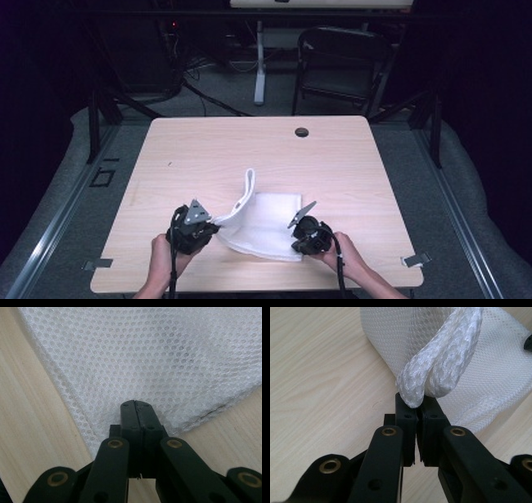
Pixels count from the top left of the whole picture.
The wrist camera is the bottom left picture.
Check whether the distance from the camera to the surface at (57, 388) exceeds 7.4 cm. Yes
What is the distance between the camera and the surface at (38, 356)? 12.3 cm
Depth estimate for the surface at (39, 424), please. 11.9 cm
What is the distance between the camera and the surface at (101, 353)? 11.9 cm
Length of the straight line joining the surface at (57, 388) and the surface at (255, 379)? 12.6 cm
